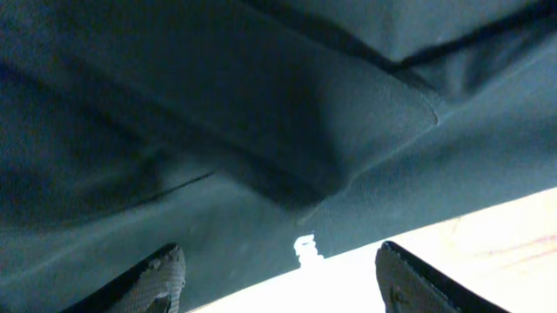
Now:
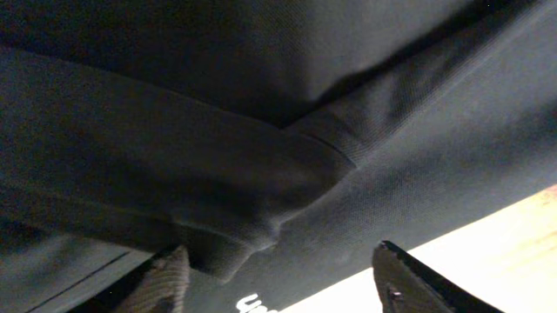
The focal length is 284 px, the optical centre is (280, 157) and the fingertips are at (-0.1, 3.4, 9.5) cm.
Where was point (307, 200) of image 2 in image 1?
[382, 152]
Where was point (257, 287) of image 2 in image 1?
[316, 230]
